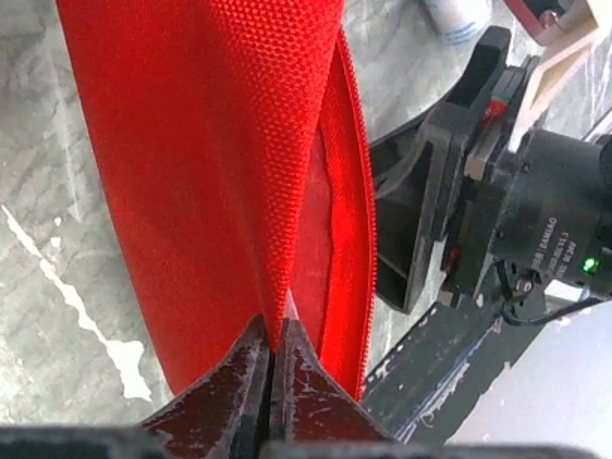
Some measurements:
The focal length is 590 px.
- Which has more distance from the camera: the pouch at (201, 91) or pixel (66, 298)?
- Pixel (66, 298)
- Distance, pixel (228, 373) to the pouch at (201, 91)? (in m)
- Roughly 0.064 metres
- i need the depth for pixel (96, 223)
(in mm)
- Roughly 254 millimetres
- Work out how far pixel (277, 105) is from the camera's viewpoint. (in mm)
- Roughly 109 millimetres
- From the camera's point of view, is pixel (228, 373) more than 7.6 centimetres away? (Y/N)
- Y
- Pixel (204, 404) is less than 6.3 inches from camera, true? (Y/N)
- Y
